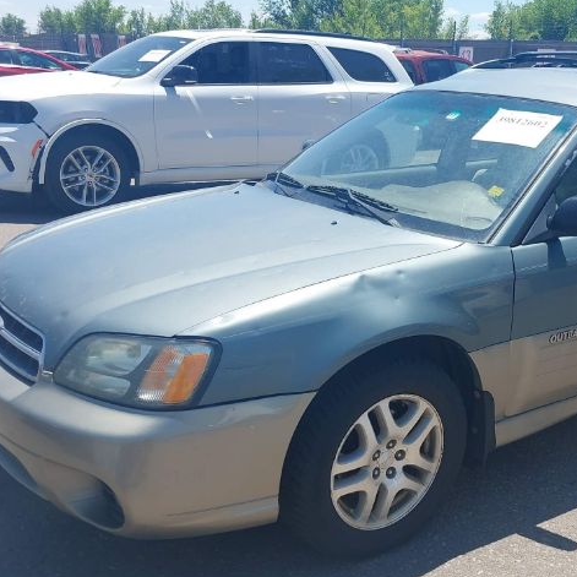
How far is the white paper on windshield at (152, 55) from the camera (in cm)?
915.6
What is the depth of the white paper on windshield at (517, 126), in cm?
395.1
